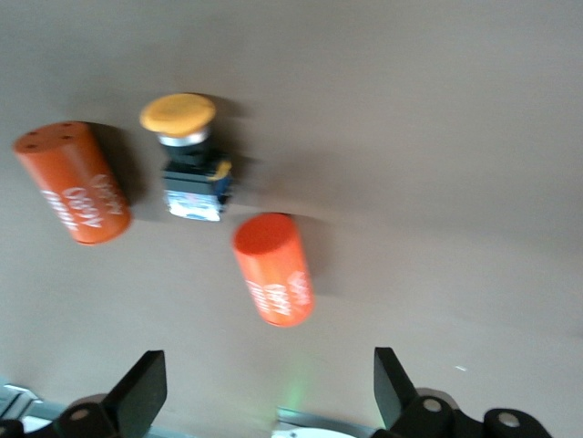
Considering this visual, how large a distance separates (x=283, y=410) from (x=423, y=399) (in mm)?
466

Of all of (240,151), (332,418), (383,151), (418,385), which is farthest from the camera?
(332,418)

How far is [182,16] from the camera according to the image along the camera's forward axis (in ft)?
0.605

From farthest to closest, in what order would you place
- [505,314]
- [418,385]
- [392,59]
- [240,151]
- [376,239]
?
[418,385] → [505,314] → [376,239] → [240,151] → [392,59]

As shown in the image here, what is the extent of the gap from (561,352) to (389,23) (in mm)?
307

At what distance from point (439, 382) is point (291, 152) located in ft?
0.998

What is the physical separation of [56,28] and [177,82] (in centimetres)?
7.3

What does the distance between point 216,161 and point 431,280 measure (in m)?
0.185

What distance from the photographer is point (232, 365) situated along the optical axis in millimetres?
449

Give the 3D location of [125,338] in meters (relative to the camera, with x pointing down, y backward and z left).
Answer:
(0.151, -0.461, 0.222)

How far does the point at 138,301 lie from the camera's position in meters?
0.391

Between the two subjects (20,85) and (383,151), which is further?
(20,85)

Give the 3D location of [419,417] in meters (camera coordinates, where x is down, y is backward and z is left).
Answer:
(0.055, -0.100, -0.036)

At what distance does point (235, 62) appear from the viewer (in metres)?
0.195

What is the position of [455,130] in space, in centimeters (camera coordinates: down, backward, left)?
(-5.1, -19.5, -8.9)

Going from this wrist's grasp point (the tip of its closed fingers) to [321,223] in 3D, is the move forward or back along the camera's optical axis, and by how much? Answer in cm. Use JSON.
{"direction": "forward", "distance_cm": 9.7}

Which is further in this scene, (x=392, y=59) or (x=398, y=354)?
(x=398, y=354)

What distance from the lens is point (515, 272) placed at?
0.828ft

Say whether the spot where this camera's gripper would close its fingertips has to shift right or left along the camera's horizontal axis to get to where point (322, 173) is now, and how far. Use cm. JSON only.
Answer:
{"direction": "right", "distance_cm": 2.9}

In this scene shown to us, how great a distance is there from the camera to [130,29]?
194 millimetres

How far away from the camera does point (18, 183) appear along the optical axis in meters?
0.302

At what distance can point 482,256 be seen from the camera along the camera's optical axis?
250 millimetres

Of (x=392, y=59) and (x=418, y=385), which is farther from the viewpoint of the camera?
(x=418, y=385)

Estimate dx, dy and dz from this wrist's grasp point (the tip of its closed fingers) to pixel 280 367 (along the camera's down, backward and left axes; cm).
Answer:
(11.2, -26.2, 0.7)

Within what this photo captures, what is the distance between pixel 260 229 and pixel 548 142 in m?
0.181

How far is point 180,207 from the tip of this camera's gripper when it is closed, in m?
0.123

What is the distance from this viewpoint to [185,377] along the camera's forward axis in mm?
508
